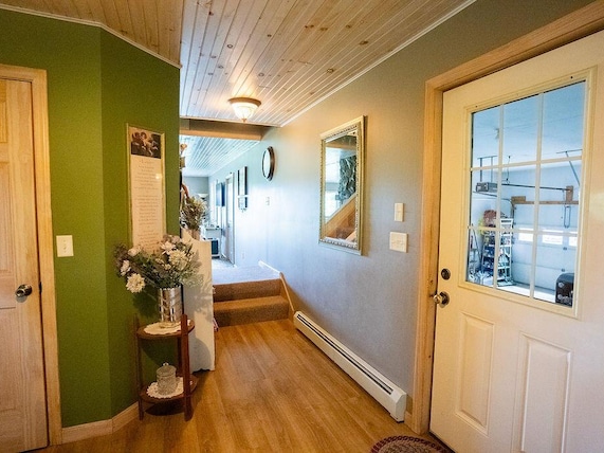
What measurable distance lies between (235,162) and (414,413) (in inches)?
221

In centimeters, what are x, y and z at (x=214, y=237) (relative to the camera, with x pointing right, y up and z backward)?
(-238, -30, -907)

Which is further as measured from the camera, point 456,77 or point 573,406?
point 456,77

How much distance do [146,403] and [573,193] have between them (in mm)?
2683

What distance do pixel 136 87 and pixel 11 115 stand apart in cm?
64

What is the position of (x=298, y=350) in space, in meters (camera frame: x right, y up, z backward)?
(-0.03, -1.18, -3.11)

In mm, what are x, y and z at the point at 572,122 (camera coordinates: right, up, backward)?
(1052, 405, -1232)

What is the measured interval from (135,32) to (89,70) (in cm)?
34

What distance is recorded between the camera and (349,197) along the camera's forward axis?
8.91ft

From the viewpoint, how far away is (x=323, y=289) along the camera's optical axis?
3.20m

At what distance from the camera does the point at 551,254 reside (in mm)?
1311

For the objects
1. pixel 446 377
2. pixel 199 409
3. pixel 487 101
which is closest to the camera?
pixel 487 101

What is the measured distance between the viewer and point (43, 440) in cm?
185

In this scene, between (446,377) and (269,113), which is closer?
(446,377)

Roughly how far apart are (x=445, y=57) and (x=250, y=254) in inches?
182

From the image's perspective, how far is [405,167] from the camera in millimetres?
2020

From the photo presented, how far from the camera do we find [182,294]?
8.35 ft

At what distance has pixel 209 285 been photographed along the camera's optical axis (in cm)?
265

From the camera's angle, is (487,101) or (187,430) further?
(187,430)

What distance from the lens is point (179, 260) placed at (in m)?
1.99

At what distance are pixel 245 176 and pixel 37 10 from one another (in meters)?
4.08

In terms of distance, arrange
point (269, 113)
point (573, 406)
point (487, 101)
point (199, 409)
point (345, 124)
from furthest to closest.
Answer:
point (269, 113)
point (345, 124)
point (199, 409)
point (487, 101)
point (573, 406)

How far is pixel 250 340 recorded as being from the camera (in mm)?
3366
